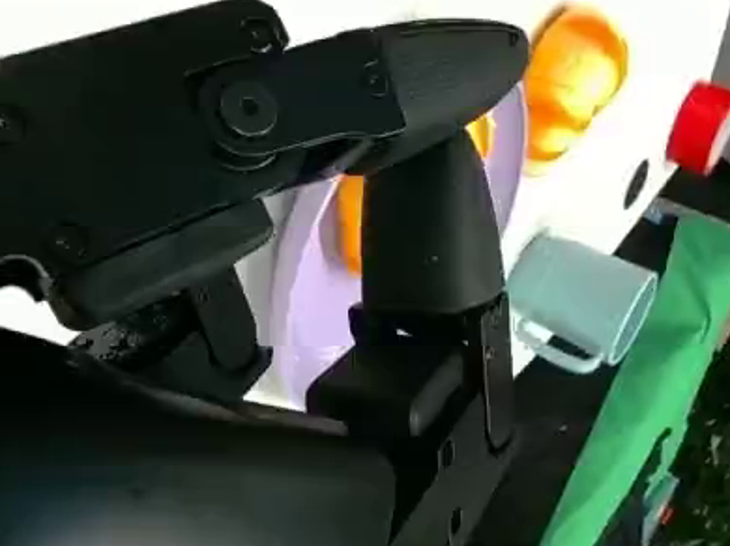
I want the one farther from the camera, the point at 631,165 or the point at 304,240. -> The point at 631,165.
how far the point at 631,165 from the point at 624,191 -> 0.032 m.
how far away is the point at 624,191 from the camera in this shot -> 0.733 m.
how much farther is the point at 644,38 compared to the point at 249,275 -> 0.288 m.
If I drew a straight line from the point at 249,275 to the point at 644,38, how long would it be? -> 0.444 m.
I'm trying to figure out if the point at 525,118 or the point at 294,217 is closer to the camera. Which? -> The point at 294,217.
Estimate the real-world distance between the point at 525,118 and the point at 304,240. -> 0.174 m.
